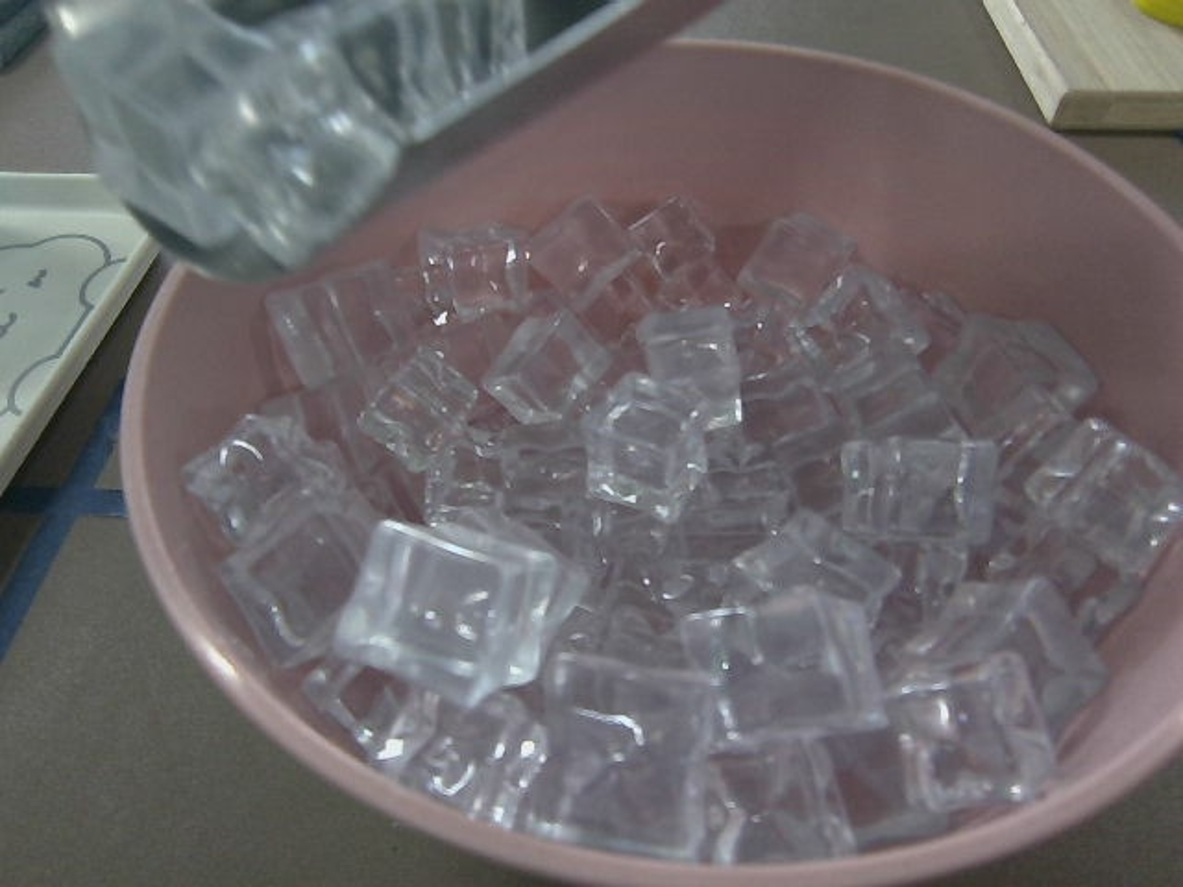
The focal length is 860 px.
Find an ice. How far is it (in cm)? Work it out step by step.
Position in the image: (688, 342)
Edges: (654, 377), (737, 360)
Size in pixels = sqrt((737 - 654)^2 + (377 - 360)^2) = 85 px
True size: about 2.0 cm
Distance from the camera = focal length * true size / size in pixels = 860 * 2.0 / 85 = 20.2 cm
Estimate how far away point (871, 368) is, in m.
0.205
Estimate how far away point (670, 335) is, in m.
0.210
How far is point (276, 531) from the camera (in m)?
0.153
